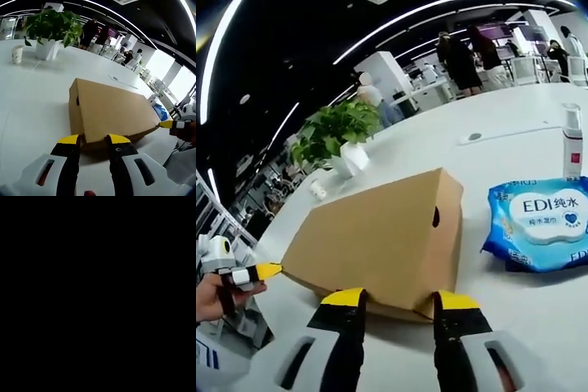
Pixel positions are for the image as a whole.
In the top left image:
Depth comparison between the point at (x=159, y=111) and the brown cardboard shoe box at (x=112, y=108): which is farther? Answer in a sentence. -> In terms of distance to the camera, between the point at (x=159, y=111) and the brown cardboard shoe box at (x=112, y=108) the larger belongs to the point at (x=159, y=111).
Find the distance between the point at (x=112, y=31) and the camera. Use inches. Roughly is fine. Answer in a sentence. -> The point at (x=112, y=31) lies at roughly 102 in from the camera.
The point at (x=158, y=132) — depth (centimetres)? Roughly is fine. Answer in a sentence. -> The point at (x=158, y=132) appears at a camera distance of 36 cm.
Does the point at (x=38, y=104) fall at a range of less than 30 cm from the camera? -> Yes
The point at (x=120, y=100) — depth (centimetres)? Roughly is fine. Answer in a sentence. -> The camera sees the point at (x=120, y=100) at a depth of 20 cm.
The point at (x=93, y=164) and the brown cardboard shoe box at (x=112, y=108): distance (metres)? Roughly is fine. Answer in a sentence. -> distance from the point at (x=93, y=164) to the brown cardboard shoe box at (x=112, y=108) is roughly 0.14 m
